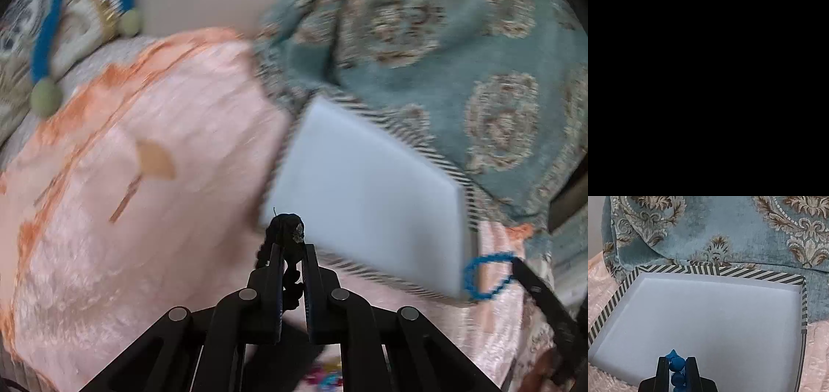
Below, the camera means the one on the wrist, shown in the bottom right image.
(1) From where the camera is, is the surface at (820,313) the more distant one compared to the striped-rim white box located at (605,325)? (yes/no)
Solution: No
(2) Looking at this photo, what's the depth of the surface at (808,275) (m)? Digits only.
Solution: 0.310
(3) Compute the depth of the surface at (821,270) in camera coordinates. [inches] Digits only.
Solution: 11.8
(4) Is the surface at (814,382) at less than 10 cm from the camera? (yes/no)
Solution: No
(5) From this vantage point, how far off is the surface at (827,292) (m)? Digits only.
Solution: 0.282
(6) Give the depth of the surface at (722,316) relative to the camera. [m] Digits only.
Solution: 0.302
